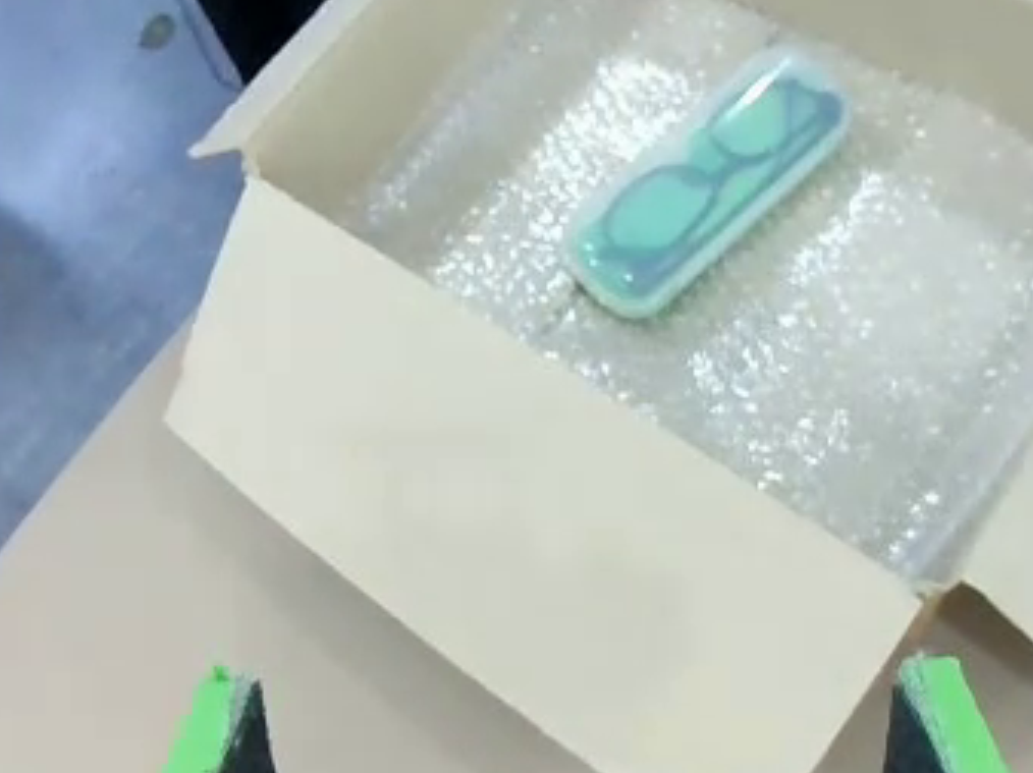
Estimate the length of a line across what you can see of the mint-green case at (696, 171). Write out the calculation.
Real size ≈ 5.8 cm
Opposite edges: (668, 141), (747, 226)
Apparent size = √((747 - 668)² + (226 - 141)²) = 116 px
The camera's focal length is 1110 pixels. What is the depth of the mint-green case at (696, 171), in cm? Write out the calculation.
Distance from the camera = focal length · real size / apparent size = 1110 · 5.8 / 116 = 55.5 cm
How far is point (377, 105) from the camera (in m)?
0.561
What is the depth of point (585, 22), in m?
0.596
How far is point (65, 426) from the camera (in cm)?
162.5
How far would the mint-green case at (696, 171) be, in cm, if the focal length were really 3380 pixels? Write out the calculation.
Distance from the camera = focal length · real size / apparent size = 3380 · 5.8 / 116 = 169.0 cm
